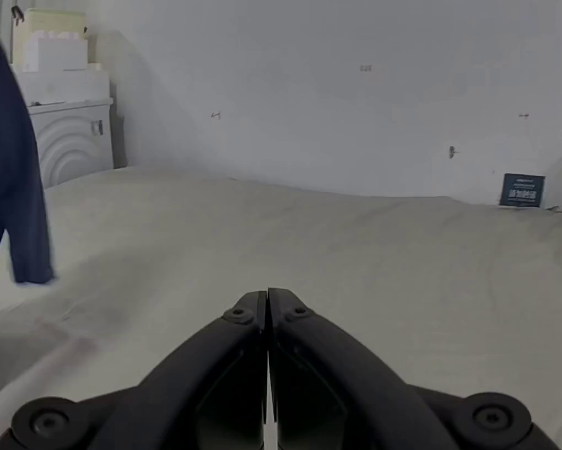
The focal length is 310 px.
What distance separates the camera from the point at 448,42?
0.813 metres

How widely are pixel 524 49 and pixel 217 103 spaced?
1.199 metres

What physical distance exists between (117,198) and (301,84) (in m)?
0.773

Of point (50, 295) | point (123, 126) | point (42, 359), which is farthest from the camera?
point (123, 126)

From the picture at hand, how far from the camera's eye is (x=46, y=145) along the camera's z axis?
1.030 meters

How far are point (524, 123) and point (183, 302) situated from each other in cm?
112.7

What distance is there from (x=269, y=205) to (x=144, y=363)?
64.5cm

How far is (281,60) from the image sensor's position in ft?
3.441

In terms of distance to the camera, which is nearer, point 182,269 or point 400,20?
point 182,269

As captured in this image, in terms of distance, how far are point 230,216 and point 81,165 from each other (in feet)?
2.855

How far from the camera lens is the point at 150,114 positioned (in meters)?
1.374

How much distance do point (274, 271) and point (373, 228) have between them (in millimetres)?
323

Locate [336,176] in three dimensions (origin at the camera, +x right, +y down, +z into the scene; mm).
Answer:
(206, -175, 1139)

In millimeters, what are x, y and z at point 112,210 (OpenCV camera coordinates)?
(-513, -26, 873)

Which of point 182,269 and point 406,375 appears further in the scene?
point 182,269

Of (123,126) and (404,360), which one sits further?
(123,126)

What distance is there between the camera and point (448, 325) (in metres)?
0.448

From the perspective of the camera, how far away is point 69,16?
3.524ft

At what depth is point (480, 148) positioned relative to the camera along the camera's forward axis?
35.75 inches

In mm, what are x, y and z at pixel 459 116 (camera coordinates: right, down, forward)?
(606, -337, 896)

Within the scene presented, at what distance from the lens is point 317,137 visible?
3.648ft

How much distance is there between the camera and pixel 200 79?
3.952ft

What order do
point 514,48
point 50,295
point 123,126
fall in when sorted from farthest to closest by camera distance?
point 123,126, point 514,48, point 50,295
